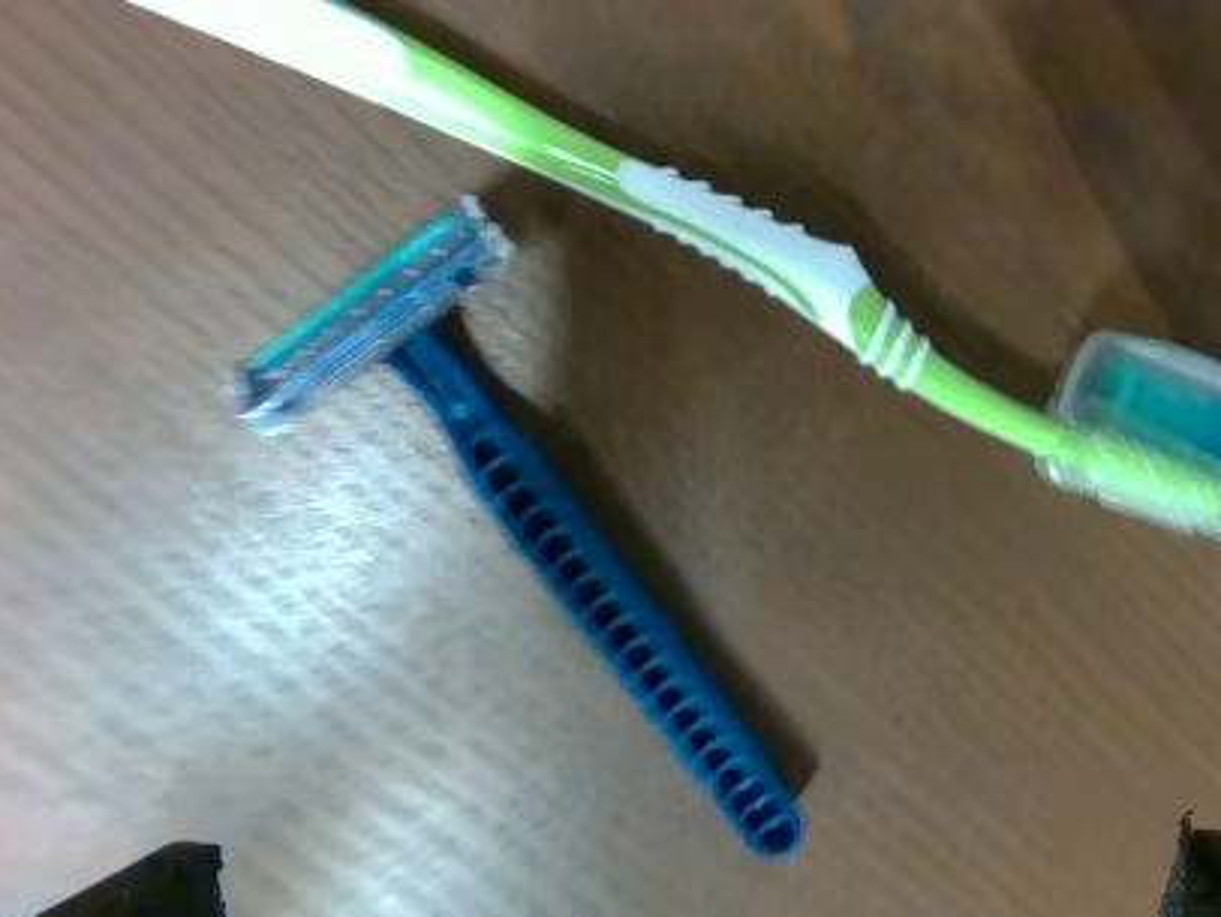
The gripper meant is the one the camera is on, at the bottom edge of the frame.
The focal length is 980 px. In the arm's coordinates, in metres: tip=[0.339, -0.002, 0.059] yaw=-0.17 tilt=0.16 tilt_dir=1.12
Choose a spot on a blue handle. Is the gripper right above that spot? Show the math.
Blue handle: at (618, 614)
Where the gripper would land: (650, 634)
Offset right in the picture ≈ -0.005 m
Offset up in the picture ≈ 0.003 m
Picture right, in the arm's axes = (cos(yaw), sin(yaw)) = (cos(-0.17), sin(-0.17)) = (0.986, -0.169)
Picture up, in the arm's axes = (-sin(yaw), cos(yaw)) = (0.169, 0.986)
Move = offset right * picture right + offset up * picture up = -0.005 * (0.986, -0.169) + 0.003 * (0.169, 0.986) = (-0.004, 0.004) m
New position = tip + move = (0.339, -0.002) + (-0.004, 0.004) = (0.335, 0.002) m
Length of the move = sqrt((-0.004)^2 + 0.004^2) = 0.006 m
Lined up (within 0.02 m)? 0.006 < 0.02, so yes
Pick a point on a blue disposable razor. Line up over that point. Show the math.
Blue disposable razor: at (371, 329)
Where the gripper would land: (650, 634)
Offset right in the picture ≈ -0.038 m
Offset up in the picture ≈ 0.049 m
Picture right, in the arm's axes = (cos(yaw), sin(yaw)) = (cos(-0.17), sin(-0.17)) = (0.986, -0.169)
Picture up, in the arm's axes = (-sin(yaw), cos(yaw)) = (0.169, 0.986)
Move = offset right * picture right + offset up * picture up = -0.038 * (0.986, -0.169) + 0.049 * (0.169, 0.986) = (-0.029, 0.055) m
New position = tip + move = (0.339, -0.002) + (-0.029, 0.055) = (0.310, 0.053) m
Length of the move = sqrt((-0.029)^2 + 0.055^2) = 0.062 m
Lined up before moving (within 0.02 m)? 0.062 >= 0.02, so no
